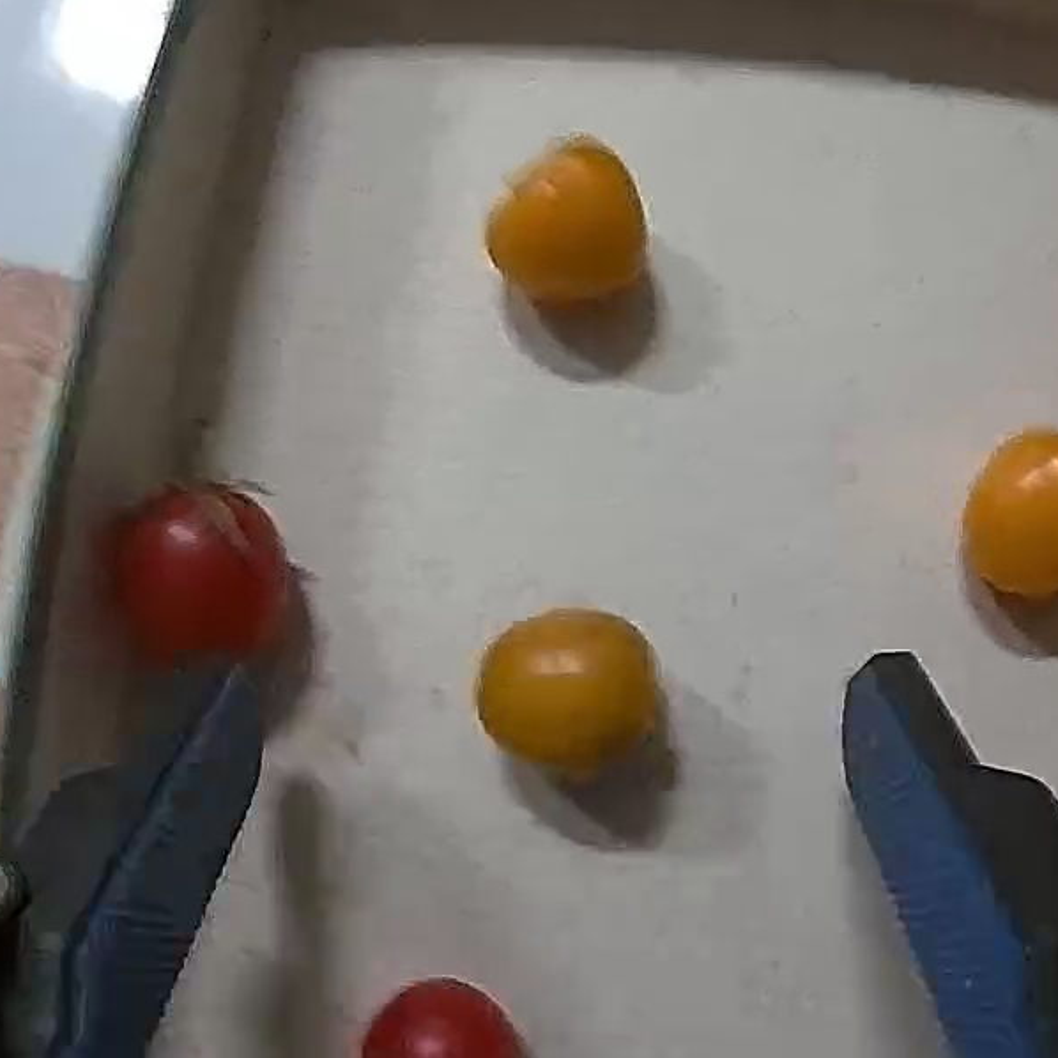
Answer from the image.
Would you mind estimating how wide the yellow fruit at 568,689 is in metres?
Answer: around 0.021 m
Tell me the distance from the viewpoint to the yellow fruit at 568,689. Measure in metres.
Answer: around 0.118 m
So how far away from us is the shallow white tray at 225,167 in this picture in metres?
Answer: around 0.154 m
